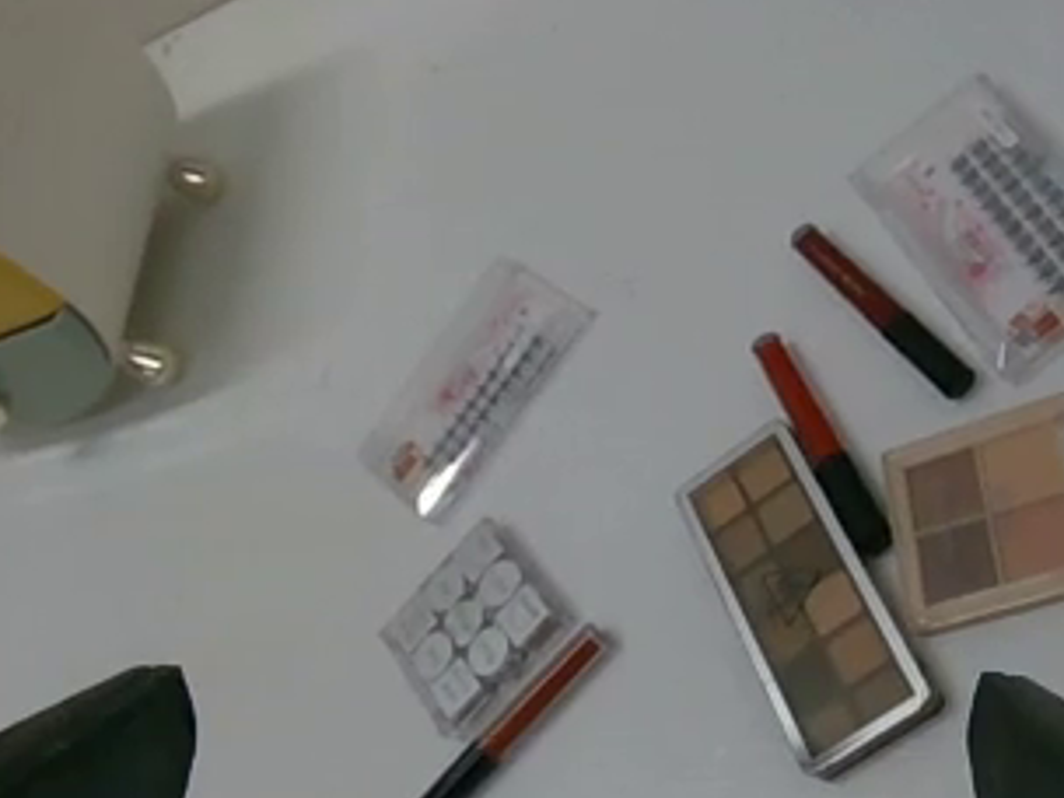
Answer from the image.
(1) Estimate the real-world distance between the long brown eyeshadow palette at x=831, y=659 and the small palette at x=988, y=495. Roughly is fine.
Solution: Around 8 cm, point to point.
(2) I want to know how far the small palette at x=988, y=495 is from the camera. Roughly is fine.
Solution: Depth: 46 cm.
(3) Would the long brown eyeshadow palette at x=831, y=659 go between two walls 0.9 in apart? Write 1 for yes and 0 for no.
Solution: 0
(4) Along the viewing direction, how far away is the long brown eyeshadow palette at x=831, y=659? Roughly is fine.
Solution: I'd estimate 47 cm.
